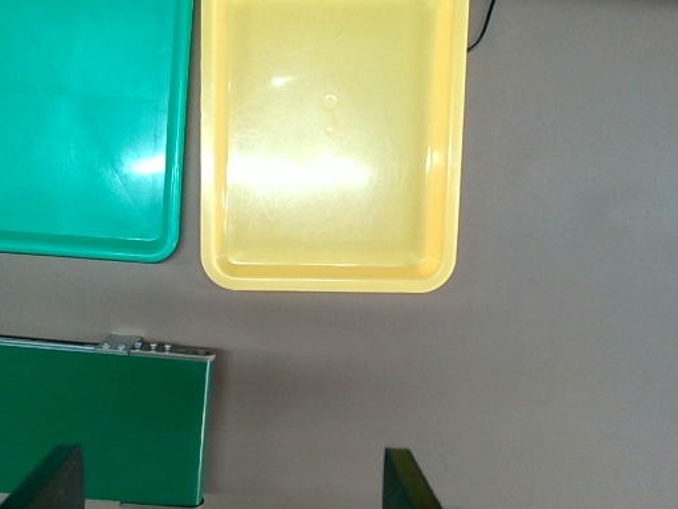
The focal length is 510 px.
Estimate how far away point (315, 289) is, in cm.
53.7
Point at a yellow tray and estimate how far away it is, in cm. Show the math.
Pixel: (335, 52)
Endpoints: (203, 120), (461, 124)
Size in pixels = sqrt((461 - 203)^2 + (124 - 120)^2) = 258 px
Actual size ≈ 26.1 cm
Distance from the camera = focal length * actual size / size in pixels = 510 * 26.1 / 258 = 51.6 cm
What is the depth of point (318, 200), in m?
0.549
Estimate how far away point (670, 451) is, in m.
0.587
